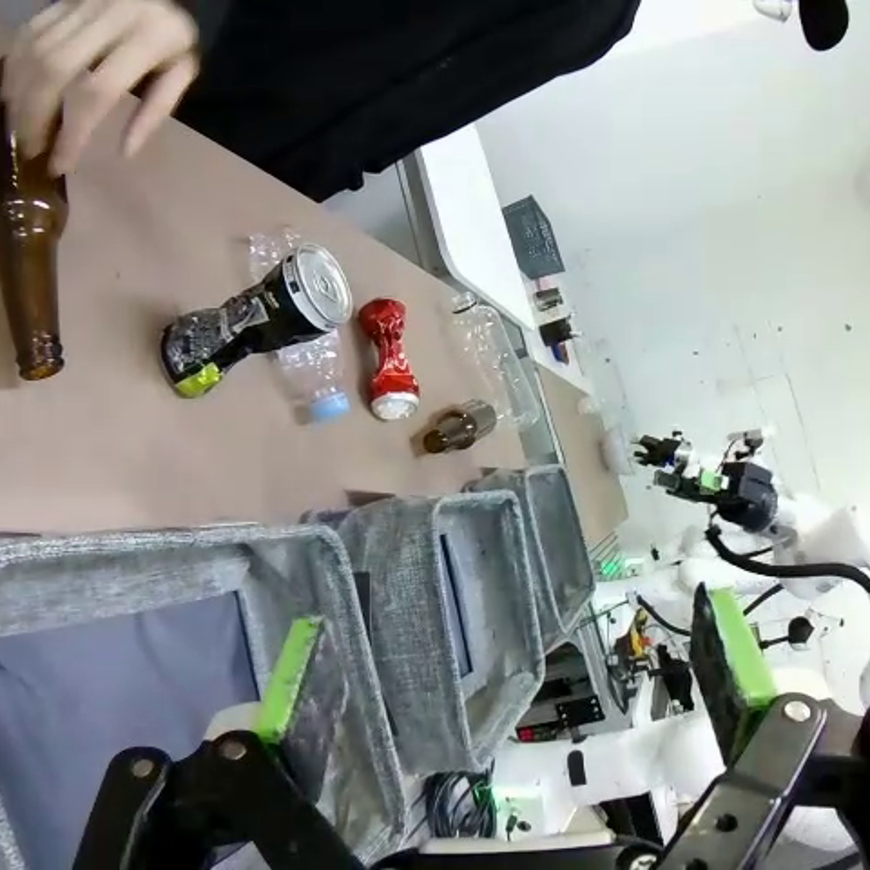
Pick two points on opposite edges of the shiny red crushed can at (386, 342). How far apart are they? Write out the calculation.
True size ≈ 13.4 cm
Edge pixels: (381, 297), (397, 420)
Size in pixels = √((397 − 381)² + (420 − 297)²) = 124 px
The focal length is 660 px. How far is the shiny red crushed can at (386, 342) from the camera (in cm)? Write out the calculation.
Distance = focal length × true size / size in pixels = 660 × 13.4 / 124 = 71.3 cm
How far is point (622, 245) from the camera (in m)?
3.39
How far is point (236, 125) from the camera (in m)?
0.60
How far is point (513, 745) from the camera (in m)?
1.00
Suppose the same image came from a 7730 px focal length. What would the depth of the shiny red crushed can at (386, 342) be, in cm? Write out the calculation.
Distance = focal length × true size / size in pixels = 7730 × 13.4 / 124 = 835.3 cm
